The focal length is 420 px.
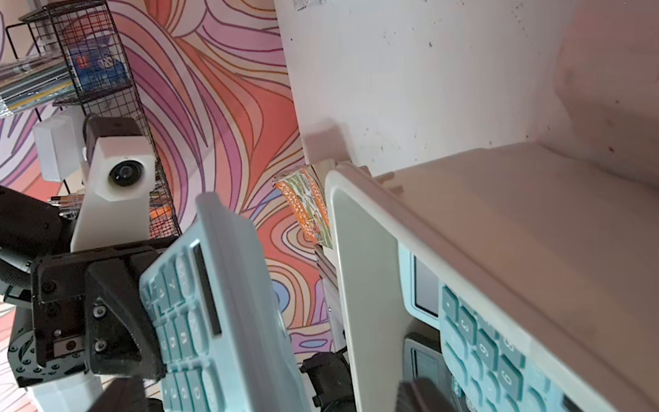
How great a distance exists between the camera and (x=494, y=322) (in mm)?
164

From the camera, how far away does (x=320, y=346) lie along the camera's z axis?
1031 millimetres

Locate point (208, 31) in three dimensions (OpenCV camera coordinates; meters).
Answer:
(-0.221, -0.295, 0.708)

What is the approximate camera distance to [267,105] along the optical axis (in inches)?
31.33

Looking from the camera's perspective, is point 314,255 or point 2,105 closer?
point 2,105

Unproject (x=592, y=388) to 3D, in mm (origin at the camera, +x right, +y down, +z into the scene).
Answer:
(73, 47, 133)

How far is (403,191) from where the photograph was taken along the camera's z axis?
0.769ft

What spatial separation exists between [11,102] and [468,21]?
570 mm

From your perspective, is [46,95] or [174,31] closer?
[46,95]

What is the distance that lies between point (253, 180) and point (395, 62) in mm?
470

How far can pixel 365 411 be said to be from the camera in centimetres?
38.8

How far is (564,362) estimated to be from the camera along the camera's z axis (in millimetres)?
140

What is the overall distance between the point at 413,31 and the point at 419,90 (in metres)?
0.05

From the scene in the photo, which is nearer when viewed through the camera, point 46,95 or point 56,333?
point 56,333

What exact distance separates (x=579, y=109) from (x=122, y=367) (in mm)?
297

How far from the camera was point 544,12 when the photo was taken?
0.884ft

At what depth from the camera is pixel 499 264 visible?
18.5cm
